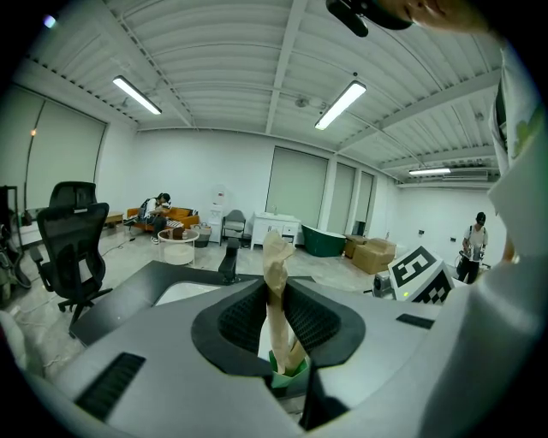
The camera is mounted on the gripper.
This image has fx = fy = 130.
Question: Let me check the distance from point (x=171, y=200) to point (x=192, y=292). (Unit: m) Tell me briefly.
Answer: Just about 3.65 m.

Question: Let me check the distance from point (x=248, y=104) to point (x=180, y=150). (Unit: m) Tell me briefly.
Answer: Just about 2.22 m.

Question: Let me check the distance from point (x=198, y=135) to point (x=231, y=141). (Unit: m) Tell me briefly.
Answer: Just about 0.98 m.

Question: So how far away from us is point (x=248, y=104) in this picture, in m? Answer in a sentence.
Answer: The depth is 2.14 m.

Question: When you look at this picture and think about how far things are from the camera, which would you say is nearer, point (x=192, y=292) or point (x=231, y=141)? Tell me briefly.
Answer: Point (x=192, y=292), I think.

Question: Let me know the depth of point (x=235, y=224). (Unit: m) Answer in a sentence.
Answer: The depth is 3.06 m.

